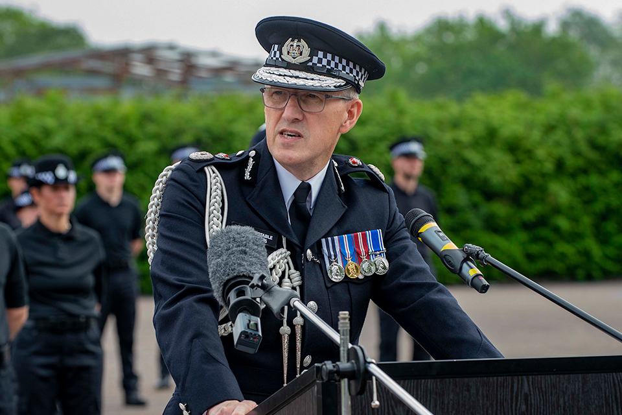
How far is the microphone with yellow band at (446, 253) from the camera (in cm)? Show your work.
Endpoints: (408, 211), (487, 290)
Physical size ≈ 31.0 cm
Size in pixels = √((487 - 408)² + (290 - 211)²) = 112 px
Focal length ≈ 1550 px
Distance from the camera = focal length × physical size / size in pixels = 1550 × 31.0 / 112 = 429.0 cm
